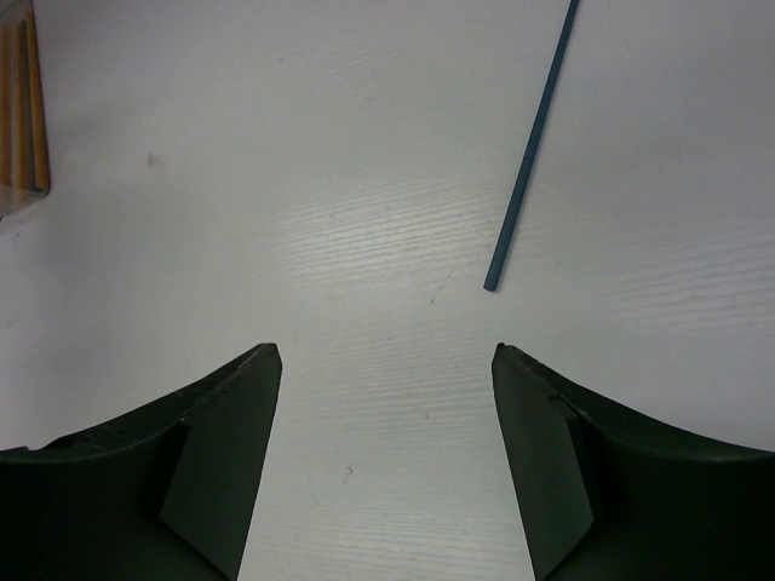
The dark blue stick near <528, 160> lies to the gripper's right.
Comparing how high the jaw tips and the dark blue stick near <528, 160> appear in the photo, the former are lower.
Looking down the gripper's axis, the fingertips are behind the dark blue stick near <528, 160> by 15 centimetres.
